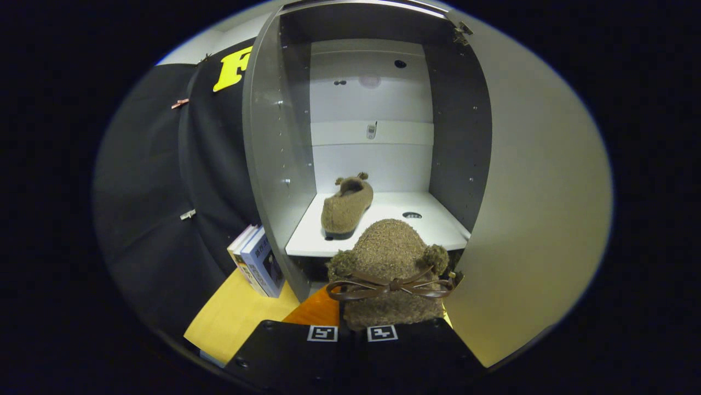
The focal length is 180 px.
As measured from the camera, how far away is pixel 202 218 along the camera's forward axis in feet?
2.098

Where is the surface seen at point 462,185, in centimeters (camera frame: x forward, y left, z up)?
(32.8, -22.5, 4.7)

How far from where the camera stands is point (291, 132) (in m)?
0.304

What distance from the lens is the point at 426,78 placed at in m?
0.357

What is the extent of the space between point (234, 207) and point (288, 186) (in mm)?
560

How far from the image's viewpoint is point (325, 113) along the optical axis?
42.7 cm

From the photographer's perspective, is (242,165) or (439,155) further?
(242,165)

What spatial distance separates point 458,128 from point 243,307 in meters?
0.822

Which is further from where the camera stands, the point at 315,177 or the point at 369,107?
the point at 315,177

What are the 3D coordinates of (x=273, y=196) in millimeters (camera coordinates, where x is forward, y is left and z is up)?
(239, 117, 13)

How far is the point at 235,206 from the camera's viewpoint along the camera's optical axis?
26.05 inches

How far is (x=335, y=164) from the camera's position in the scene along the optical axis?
19.73 inches

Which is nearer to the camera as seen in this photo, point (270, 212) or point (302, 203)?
point (270, 212)

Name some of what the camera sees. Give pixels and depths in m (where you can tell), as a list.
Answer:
- matching brown shoe [346, 207]: 0.286 m
- shoe cabinet [274, 137]: 0.231 m
- brown fuzzy shoe [390, 269]

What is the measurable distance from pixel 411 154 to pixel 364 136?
0.144 metres

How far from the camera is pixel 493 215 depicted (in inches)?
8.53

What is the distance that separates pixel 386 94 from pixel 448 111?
17.8 centimetres

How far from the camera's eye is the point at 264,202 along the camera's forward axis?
214mm
